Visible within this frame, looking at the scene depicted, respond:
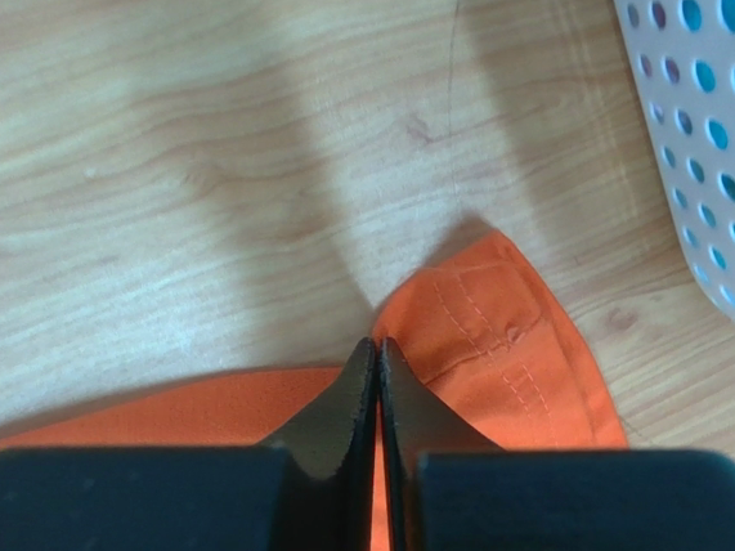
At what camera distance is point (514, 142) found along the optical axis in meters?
0.142

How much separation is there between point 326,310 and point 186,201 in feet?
0.147

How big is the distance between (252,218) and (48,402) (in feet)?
0.237

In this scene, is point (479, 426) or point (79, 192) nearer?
point (79, 192)

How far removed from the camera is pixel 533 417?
0.530 feet

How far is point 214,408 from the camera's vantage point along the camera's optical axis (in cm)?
15.0

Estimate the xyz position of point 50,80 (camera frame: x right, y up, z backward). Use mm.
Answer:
(-70, 43, -124)

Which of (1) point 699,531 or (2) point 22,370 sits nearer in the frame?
(1) point 699,531

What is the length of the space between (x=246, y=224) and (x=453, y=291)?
0.057 m

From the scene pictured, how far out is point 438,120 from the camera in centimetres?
13.8

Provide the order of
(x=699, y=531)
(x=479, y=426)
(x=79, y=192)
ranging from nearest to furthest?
1. (x=699, y=531)
2. (x=79, y=192)
3. (x=479, y=426)

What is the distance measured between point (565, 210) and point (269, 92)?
0.083m

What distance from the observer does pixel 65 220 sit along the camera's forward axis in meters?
0.133

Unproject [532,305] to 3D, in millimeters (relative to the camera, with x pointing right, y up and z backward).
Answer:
(46, -8, -152)

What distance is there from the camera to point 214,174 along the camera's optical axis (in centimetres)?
13.4

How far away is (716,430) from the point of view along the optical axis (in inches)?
7.10

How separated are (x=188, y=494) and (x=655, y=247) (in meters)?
0.157

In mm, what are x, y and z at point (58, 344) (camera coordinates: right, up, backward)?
(-78, -17, -141)

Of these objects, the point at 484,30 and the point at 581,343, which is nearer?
the point at 484,30

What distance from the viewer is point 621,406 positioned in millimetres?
172

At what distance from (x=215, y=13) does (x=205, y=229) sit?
0.049m

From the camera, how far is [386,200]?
0.142 meters

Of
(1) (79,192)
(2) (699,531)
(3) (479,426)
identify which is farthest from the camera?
(3) (479,426)
